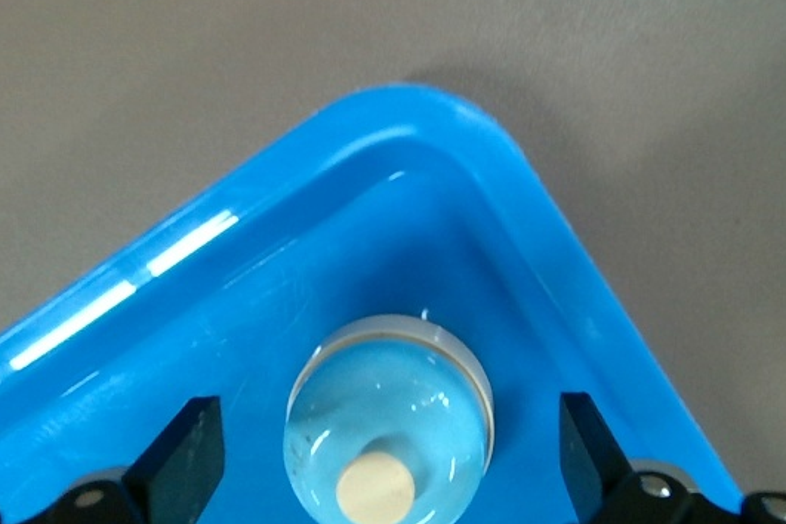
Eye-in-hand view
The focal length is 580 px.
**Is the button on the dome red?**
No, it's cream-coloured

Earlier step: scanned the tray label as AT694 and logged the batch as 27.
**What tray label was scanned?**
The scanned tray label was AT694.

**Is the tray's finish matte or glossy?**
Glossy, with bright reflections

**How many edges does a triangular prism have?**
Nine edges

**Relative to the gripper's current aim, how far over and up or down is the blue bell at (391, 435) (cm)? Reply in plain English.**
That's 0.1 centimetres to the right and 0.3 centimetres down.

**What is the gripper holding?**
The gripper isn't holding anything; its black fingers are apart.

